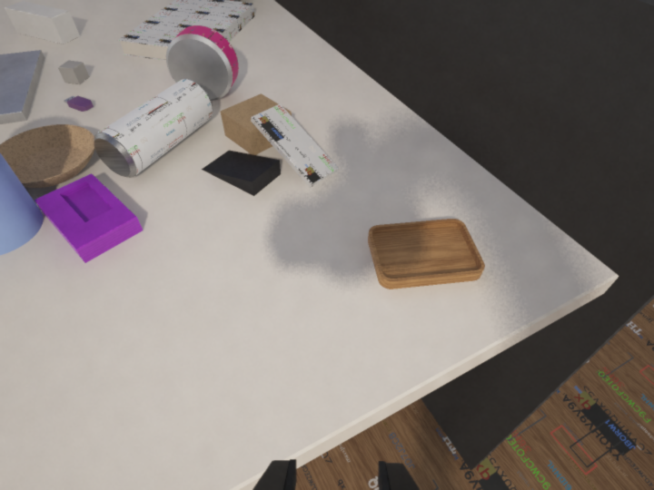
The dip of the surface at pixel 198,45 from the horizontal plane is 89 deg.
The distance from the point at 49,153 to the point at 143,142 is 13.3 centimeters.
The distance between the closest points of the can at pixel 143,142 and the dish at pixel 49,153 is 0.9 centimeters.
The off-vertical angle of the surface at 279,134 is 69 deg.
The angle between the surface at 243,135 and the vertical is 0 deg.
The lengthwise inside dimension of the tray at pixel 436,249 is 8.6 centimeters.
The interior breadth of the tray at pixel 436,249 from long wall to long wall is 6.0 centimeters.
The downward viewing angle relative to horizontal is 48 deg.
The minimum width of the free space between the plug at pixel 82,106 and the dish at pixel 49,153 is 6.3 centimeters.
